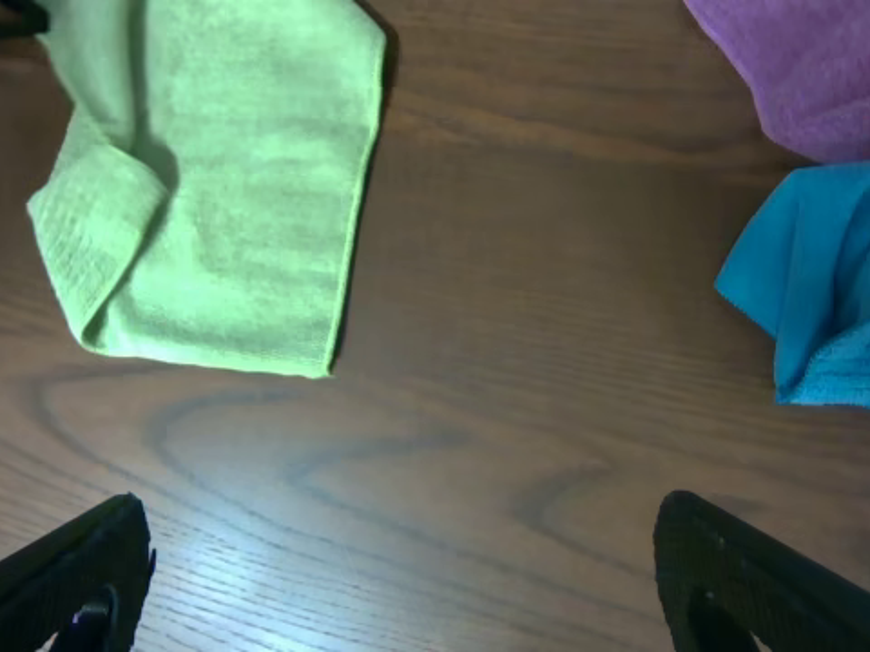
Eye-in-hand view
Input: If the goal is to get the blue cloth at 852,265 nearer the photo's vertical midline, should I tap its left or right side?
Output: right
Input: If the robot kept only the right half of the image, would the blue cloth at 852,265 still be visible?
Output: yes
